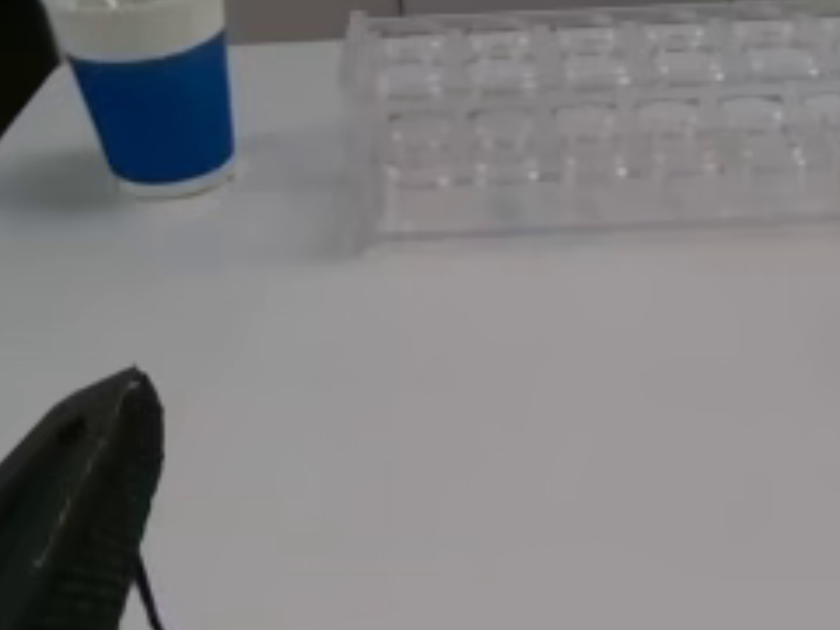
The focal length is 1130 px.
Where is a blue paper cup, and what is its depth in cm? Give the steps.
Location: (145, 43)
Edges: (77, 79), (227, 69)
Span in pixels = sqrt((227 - 77)^2 + (79 - 69)^2) = 150 px
True span ≈ 6.4 cm
Depth = focal length * true span / span in pixels = 1130 * 6.4 / 150 = 48.2 cm
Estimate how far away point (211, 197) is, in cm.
52.2
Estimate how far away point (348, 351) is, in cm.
42.3
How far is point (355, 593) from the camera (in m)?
0.333
